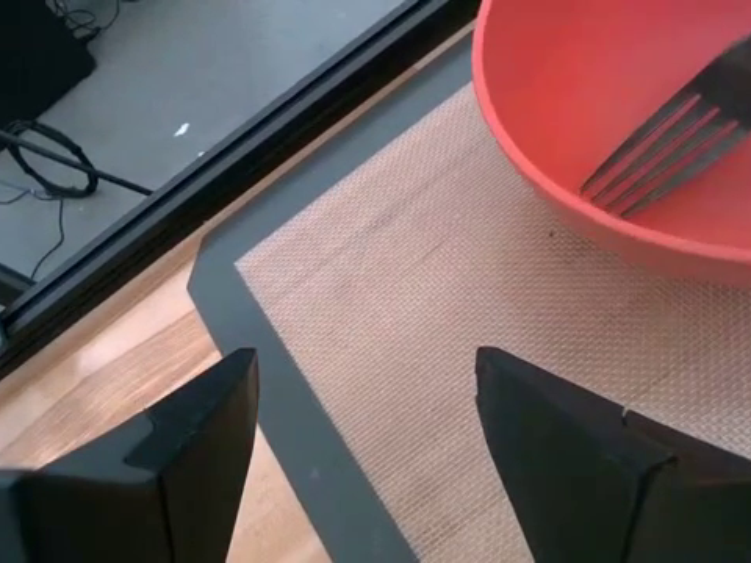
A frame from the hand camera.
Operator: Am I closer to the metal fork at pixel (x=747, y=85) or to the black frame rail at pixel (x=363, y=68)?
Robot: The metal fork
Operator: What's the z-distance of the red bowl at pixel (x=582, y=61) from the camera?
Robot: Approx. 18.6 centimetres
Operator: What lateral offset do the fingertips have to make up to be aligned with the red bowl?
Robot: 8.5 centimetres to the right
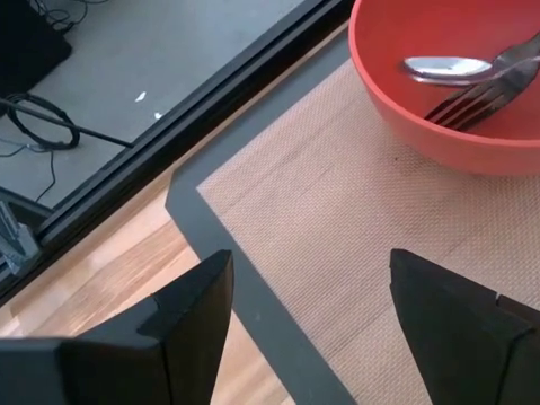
Operator: Am I closer to the metal fork or to the black frame rail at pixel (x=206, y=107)?
Robot: The metal fork
